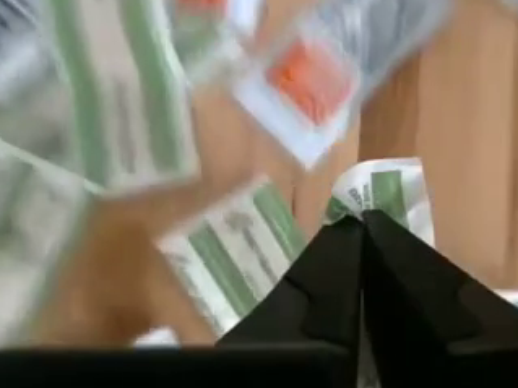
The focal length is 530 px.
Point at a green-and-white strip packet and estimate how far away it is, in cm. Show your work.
Position in the image: (104, 10)
Opposite edges: (52, 44), (168, 19)
Size in pixels = √((168 - 52)² + (44 - 19)²) = 119 px
Real size ≈ 3.4 cm
Distance from the camera = focal length × real size / size in pixels = 530 × 3.4 / 119 = 15.1 cm
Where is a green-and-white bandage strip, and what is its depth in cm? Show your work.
Position in the image: (231, 252)
Opposite edges: (187, 290), (293, 220)
Size in pixels = √((293 - 187)² + (290 - 220)²) = 127 px
Real size ≈ 3.5 cm
Distance from the camera = focal length × real size / size in pixels = 530 × 3.5 / 127 = 14.6 cm
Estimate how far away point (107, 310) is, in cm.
14.6
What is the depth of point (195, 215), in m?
0.149
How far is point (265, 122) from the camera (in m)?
0.152
